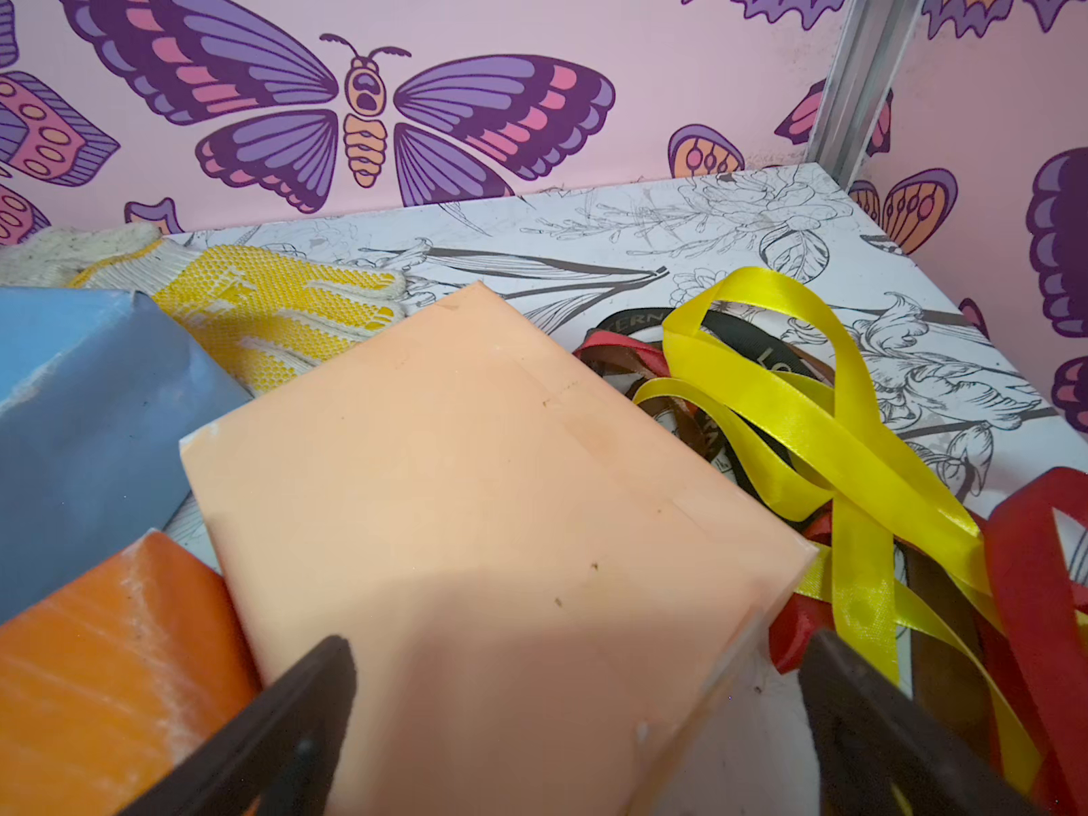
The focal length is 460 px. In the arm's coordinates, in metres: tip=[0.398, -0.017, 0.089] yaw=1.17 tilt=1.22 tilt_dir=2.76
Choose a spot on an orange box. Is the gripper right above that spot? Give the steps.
Orange box: pixel (94, 689)
Going straight down, the gripper lands at: (581, 683)
Offset right in the picture ≈ -0.102 m
Offset up in the picture ≈ -0.004 m
Picture right, in the arm's axes = (cos(yaw), sin(yaw)) = (cos(1.17), sin(1.17)) = (0.390, 0.921)
Picture up, in the arm's axes = (-sin(yaw), cos(yaw)) = (-0.921, 0.390)
Move = offset right · picture right + offset up · picture up = -0.102 · (0.390, 0.921) + (-0.004) · (-0.921, 0.390) = (-0.036, -0.096) m
Target = tip + move = (0.398, -0.017) + (-0.036, -0.096) = (0.362, -0.113) m
Length of the move = √((-0.036)² + (-0.096)²) = 0.103 m
Lined up (within 0.02 m)? 0.103 ≥ 0.02, so no
